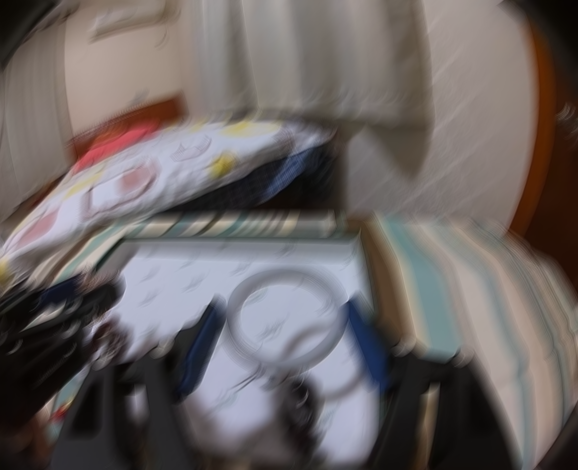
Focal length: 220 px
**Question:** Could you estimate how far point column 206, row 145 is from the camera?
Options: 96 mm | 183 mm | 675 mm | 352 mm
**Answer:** 675 mm

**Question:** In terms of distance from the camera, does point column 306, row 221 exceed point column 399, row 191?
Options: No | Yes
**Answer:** No

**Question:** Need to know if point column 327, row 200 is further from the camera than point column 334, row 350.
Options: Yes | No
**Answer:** Yes

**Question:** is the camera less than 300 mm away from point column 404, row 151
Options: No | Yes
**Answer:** No

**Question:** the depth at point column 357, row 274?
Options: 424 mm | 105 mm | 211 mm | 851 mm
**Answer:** 211 mm

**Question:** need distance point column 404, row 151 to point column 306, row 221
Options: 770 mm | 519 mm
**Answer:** 519 mm

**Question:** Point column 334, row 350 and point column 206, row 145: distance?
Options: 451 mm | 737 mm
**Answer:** 737 mm

